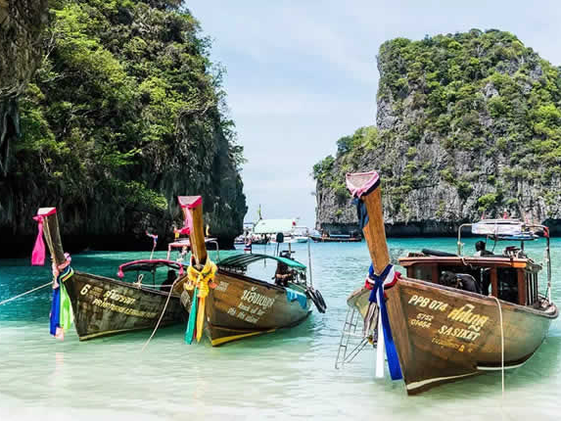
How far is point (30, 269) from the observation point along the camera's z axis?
24.1 meters

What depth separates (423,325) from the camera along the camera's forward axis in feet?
19.5

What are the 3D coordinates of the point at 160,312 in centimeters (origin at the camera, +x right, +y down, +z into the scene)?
(-219, 186, 1004)

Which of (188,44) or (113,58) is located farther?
(188,44)

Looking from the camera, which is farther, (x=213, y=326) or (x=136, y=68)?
(x=136, y=68)

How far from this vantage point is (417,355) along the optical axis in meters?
5.99

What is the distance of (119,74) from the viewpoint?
29.3 metres

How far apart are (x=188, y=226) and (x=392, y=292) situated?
2.94 meters

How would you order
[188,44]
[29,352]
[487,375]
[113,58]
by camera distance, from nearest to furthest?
[487,375], [29,352], [113,58], [188,44]

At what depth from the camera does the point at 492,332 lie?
20.7 feet

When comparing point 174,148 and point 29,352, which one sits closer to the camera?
point 29,352

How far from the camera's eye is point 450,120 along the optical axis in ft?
255

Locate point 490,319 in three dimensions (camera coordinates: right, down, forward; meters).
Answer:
(2.33, 1.21, 6.21)

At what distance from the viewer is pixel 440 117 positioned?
77995 millimetres

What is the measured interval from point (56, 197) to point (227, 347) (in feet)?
69.1

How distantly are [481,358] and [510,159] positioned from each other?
70.8m

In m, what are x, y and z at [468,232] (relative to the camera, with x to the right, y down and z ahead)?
(26.43, 3.10, 78.85)

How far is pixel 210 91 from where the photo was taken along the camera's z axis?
39392mm

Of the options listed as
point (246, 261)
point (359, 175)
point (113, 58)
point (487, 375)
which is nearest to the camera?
point (359, 175)

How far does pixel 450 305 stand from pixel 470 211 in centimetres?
6870

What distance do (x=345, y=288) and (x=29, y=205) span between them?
16109mm

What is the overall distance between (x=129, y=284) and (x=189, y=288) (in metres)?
1.62

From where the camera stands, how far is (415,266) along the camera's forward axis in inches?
313
